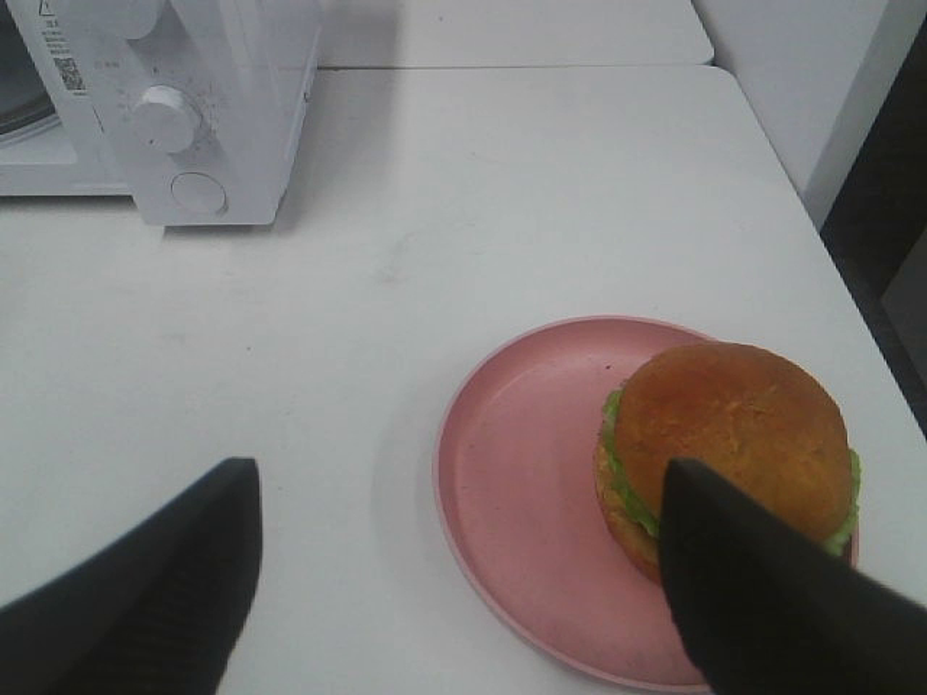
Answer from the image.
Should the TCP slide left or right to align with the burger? right
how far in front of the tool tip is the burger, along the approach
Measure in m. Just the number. 0.152
